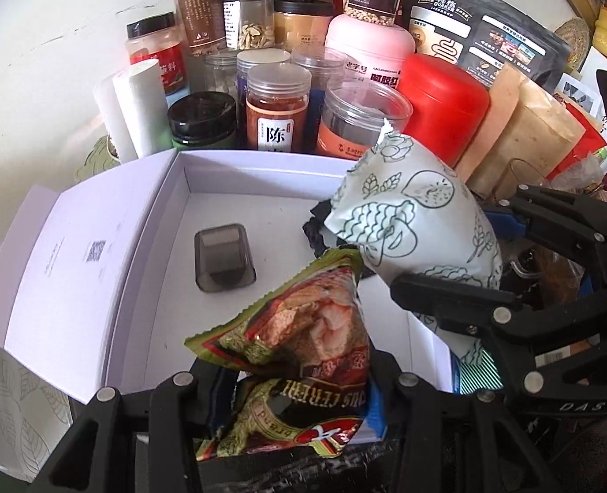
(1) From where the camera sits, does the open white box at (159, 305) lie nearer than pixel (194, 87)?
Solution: Yes
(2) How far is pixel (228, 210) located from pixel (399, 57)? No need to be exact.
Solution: 0.25 m
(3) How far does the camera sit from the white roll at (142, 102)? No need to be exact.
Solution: It's roughly 0.21 m from the lens.
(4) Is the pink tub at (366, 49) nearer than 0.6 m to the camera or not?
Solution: Yes
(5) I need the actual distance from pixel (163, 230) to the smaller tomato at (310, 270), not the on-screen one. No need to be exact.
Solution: I don't see the smaller tomato anywhere in the frame.
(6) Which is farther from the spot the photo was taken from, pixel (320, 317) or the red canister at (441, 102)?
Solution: I'd go with the red canister at (441, 102).
